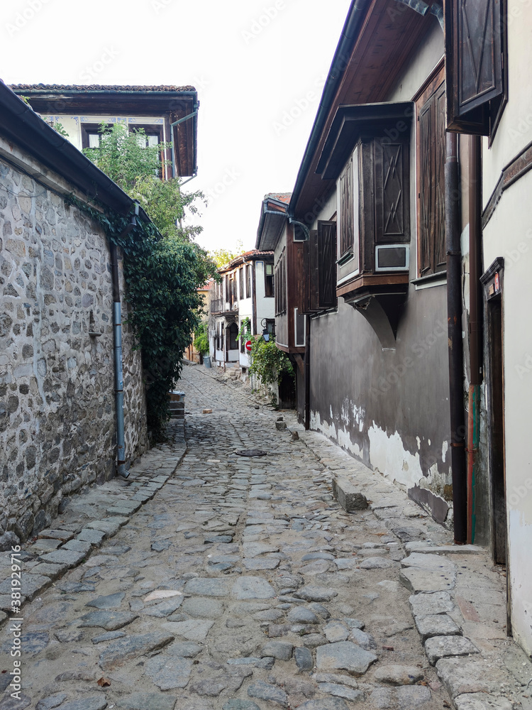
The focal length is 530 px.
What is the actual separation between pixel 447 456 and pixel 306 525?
1490 mm

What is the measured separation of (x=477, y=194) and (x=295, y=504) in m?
3.67

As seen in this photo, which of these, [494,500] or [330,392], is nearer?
[494,500]

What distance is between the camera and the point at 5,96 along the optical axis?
3803mm

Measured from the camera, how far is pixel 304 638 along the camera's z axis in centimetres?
293

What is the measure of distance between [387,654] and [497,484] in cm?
127

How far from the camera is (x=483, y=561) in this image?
3.58 metres

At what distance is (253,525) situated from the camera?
5121 mm

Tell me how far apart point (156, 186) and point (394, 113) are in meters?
7.55

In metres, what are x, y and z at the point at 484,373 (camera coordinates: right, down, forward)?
(1.55, 0.13, 3.77)

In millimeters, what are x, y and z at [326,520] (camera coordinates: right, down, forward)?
(591, 1613, 5172)

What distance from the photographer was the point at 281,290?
1543 centimetres

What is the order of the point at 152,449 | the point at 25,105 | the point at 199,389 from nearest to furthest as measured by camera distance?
the point at 25,105, the point at 152,449, the point at 199,389

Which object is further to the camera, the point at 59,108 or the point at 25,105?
the point at 59,108

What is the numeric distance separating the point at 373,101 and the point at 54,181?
402 cm

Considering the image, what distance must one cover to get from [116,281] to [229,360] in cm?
2821

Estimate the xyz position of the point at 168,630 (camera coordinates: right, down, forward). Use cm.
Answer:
(-55, 156, 301)

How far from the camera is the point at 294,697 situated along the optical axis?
238 cm

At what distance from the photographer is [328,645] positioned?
2.84 m

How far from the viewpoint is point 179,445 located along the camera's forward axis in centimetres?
989

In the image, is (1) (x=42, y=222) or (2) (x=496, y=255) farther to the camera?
(1) (x=42, y=222)

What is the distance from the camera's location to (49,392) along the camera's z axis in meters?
4.91

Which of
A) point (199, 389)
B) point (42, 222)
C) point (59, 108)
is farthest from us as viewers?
point (199, 389)
